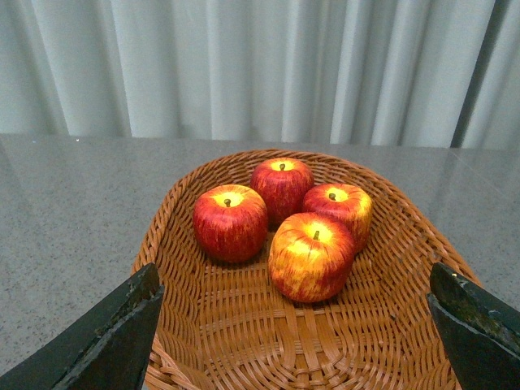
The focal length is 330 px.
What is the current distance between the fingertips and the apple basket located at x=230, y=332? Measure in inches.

6.6

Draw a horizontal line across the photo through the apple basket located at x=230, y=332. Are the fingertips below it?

no

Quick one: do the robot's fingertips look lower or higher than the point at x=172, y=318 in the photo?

higher

